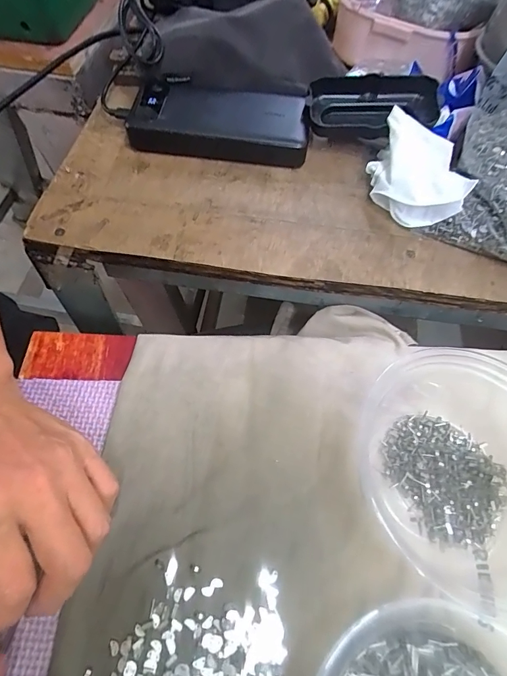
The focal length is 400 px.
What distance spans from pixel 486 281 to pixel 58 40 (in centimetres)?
56.6

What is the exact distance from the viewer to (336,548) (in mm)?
229

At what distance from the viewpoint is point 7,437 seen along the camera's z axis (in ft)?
0.637

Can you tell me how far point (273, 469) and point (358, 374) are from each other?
0.312 feet

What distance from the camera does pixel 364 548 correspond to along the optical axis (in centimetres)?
23.2

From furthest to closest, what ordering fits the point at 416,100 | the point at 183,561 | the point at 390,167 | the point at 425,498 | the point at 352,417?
the point at 416,100, the point at 390,167, the point at 352,417, the point at 425,498, the point at 183,561

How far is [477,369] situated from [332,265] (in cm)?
13.2

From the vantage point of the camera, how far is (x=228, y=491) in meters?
0.240

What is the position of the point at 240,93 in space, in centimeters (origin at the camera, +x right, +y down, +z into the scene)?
(-1.2, -22.0, 35.6)

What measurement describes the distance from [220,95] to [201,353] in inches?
9.24

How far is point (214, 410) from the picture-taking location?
0.265 metres

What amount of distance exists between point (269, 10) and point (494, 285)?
0.306 m

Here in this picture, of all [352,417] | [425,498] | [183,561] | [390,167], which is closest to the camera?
[183,561]

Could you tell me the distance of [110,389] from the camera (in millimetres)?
272

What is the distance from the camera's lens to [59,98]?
0.517 meters

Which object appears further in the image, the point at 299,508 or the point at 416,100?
the point at 416,100

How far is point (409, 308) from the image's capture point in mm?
341

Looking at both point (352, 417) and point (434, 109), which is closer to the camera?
point (352, 417)

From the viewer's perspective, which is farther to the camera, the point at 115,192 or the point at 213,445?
the point at 115,192

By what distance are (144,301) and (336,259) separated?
0.359m

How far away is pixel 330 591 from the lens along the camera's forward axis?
0.218 m

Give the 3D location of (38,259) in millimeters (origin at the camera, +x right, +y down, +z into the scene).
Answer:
(-173, -63, 317)

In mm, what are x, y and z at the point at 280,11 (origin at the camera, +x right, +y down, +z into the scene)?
(25, -295, 357)
